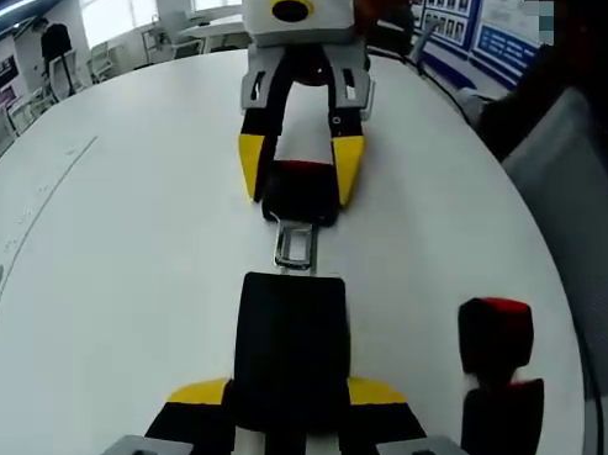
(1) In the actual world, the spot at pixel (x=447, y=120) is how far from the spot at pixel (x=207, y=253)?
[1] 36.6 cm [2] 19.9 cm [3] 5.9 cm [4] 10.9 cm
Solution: 1
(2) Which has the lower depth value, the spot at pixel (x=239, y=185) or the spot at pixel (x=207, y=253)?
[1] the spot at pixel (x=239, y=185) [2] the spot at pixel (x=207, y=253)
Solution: 2
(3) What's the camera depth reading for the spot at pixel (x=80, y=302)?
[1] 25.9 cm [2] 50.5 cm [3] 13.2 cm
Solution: 3
